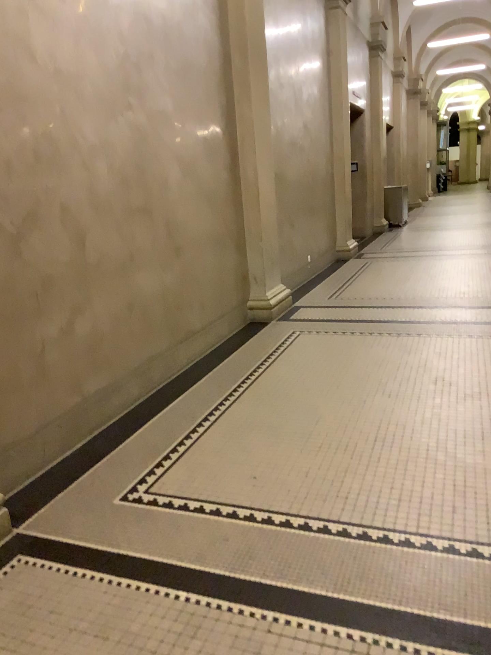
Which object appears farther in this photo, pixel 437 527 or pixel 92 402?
pixel 92 402

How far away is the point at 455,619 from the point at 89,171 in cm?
283

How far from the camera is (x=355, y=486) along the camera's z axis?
2482mm

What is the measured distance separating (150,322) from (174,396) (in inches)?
21.8

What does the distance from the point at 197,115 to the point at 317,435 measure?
290 cm

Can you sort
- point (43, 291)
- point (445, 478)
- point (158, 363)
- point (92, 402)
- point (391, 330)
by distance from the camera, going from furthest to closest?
point (391, 330), point (158, 363), point (92, 402), point (43, 291), point (445, 478)

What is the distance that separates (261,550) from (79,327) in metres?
1.71

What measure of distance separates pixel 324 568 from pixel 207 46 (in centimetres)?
433

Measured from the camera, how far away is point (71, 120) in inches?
120

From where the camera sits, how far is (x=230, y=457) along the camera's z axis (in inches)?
112

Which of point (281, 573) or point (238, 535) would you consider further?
point (238, 535)

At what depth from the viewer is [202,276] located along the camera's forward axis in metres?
4.64

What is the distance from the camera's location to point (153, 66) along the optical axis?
3.84 meters

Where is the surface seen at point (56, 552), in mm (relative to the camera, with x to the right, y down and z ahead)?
(-760, 938, 2193)

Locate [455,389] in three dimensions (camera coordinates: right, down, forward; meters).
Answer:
(1.35, 0.44, 3.48)

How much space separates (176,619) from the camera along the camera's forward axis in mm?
1804

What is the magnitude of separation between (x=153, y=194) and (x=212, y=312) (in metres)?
1.33

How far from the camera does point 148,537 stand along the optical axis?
2229 millimetres

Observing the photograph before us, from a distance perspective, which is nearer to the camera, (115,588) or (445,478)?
(115,588)

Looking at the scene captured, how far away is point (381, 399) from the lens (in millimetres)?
3426

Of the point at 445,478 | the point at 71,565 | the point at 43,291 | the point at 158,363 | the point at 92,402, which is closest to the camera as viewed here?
the point at 71,565

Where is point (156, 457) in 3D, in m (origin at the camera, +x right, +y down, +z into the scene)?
(-0.47, 0.74, 2.91)

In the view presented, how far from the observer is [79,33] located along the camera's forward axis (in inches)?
122
